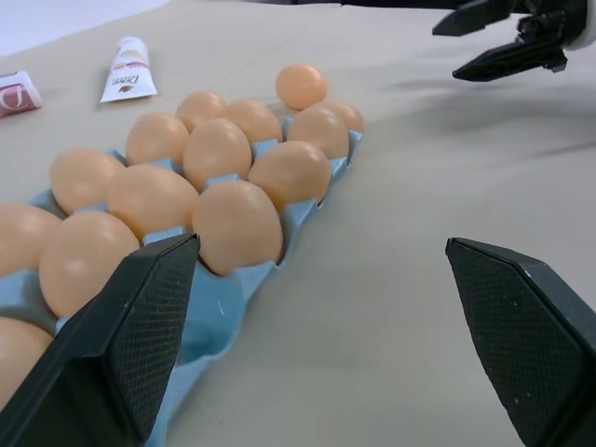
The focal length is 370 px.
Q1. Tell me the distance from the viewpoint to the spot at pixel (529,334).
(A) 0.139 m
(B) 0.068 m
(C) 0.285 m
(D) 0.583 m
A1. (B)

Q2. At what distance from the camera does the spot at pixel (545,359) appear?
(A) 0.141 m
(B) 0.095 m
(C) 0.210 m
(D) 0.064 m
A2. (D)

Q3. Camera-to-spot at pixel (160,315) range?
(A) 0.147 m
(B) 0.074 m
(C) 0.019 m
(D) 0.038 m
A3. (B)

